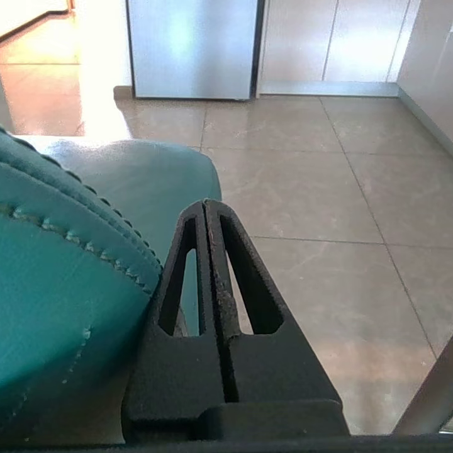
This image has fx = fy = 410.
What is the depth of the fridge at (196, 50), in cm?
209.2
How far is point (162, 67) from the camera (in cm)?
212.5
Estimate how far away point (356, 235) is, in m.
1.305
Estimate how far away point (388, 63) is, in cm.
200.8
